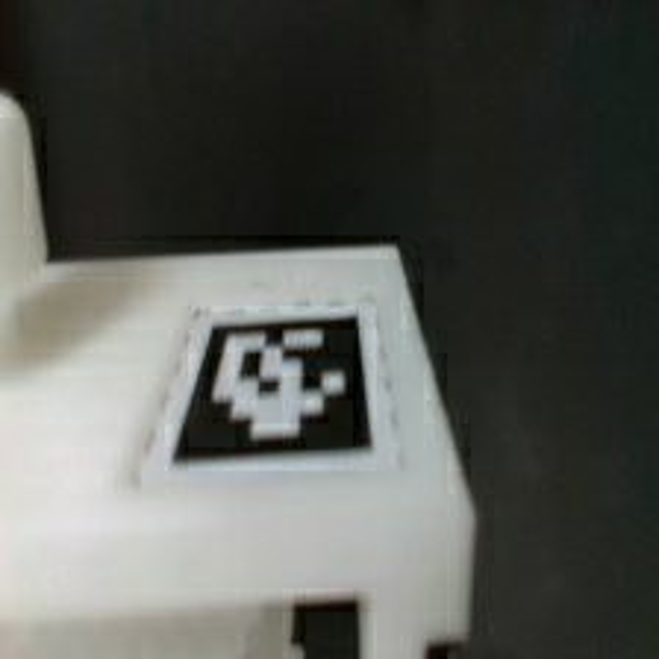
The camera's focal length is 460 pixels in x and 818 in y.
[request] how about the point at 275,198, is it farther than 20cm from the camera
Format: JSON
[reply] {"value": false}
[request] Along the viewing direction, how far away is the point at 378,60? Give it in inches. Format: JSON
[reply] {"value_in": 4.8}
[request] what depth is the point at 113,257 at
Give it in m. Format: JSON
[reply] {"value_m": 0.132}
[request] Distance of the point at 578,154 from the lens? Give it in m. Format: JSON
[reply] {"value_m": 0.126}
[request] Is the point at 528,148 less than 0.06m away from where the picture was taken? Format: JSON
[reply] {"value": false}
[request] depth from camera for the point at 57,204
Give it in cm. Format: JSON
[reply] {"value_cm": 12.9}
